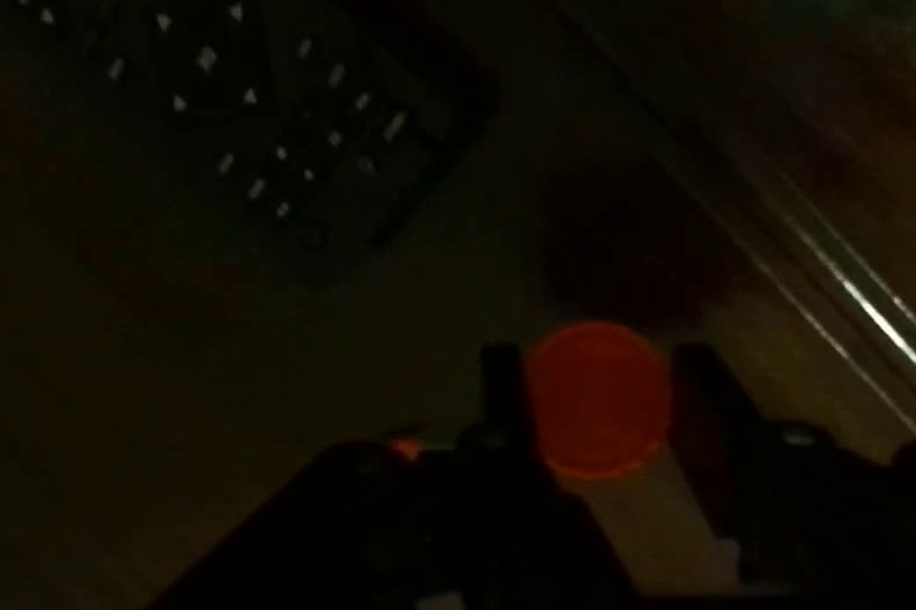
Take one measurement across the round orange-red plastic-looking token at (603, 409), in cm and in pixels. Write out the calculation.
Real size ≈ 3.2 cm
Edges: (589, 323), (614, 476)
Apparent size = √((614 - 589)² + (476 - 323)²) = 155 px
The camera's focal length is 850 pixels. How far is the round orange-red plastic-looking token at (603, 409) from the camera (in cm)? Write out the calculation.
Distance = focal length · real size / apparent size = 850 · 3.2 / 155 = 17.5 cm
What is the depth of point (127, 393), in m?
0.246
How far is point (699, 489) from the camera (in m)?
0.152
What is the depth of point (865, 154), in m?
0.206
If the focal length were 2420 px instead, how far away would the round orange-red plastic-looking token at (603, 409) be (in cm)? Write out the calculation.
Distance = focal length · real size / apparent size = 2420 · 3.2 / 155 = 50.0 cm
